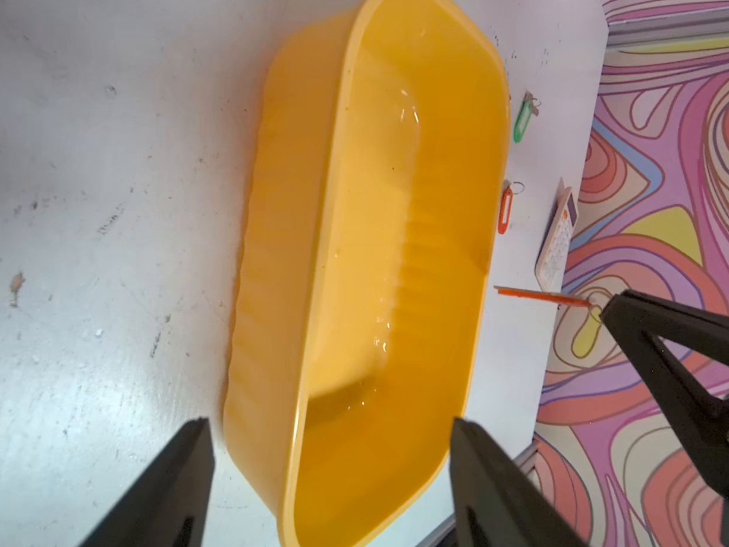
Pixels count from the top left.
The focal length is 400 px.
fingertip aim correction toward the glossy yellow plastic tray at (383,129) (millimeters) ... 37 to the right, then 19 up
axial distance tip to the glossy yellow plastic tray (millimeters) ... 196
